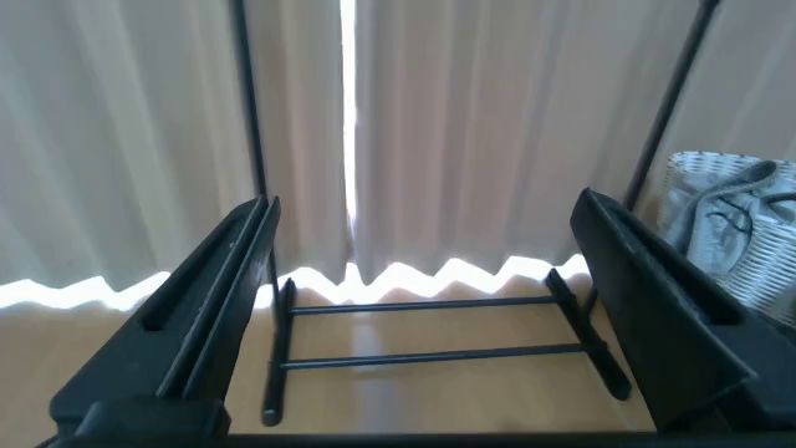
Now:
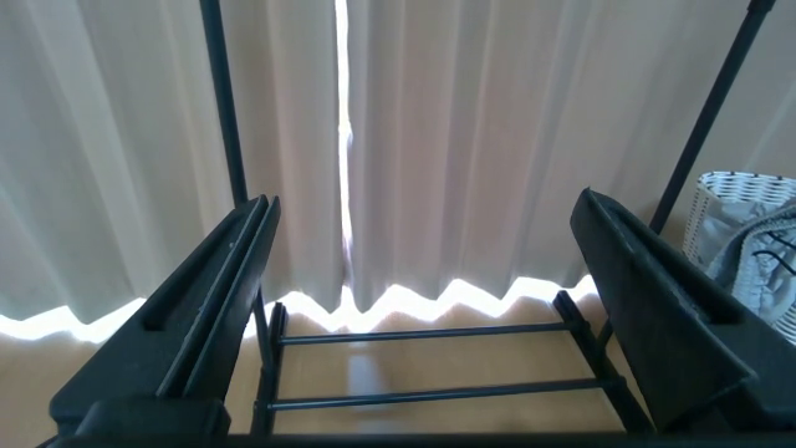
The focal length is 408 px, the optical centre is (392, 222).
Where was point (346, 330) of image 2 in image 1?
[350, 302]
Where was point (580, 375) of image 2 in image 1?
[566, 340]
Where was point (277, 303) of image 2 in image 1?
[288, 278]
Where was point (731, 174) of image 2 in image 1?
[700, 154]
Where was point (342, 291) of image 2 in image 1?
[347, 267]
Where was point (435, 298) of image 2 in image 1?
[434, 274]
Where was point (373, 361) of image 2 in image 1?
[376, 328]
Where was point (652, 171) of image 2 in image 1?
[632, 154]
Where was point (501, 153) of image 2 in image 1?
[493, 137]
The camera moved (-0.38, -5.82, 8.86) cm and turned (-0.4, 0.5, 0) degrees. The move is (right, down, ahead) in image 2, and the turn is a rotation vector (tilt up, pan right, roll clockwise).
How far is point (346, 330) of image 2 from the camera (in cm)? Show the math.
Match in image 1: (350, 302)
Lens distortion: small
With the camera's turn undone = (350, 302) rotated by (0.4, -0.5, 0) degrees = (346, 299)
Disparity in y = 299 - 330 = -31 px
Pixels from centre = 299 - 222 = 77 px
Depth = (focal length * move down - pixels from centre * move ahead) / disparity = (408 * (-5.82) - 77 * 8.86) / (-31) = (-2374.56 - 682.22) / (-31) = -3056.78 / (-31) = 98.6 cm
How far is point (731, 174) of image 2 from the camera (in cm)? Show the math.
Match in image 1: (700, 154)
Lens distortion: small
With the camera's turn undone = (700, 154) rotated by (0.4, -0.5, 0) degrees = (695, 152)
Disparity in x = 695 - 731 = -36 px
Pixels from centre = 695 - 392 = 303 px
Depth = (focal length * move right - pixels from centre * move ahead) / disparity = (408 * (-0.38) - 303 * 8.86) / (-36) = (-155.04 - 2684.58) / (-36) = -2839.62 / (-36) = 78.9 cm
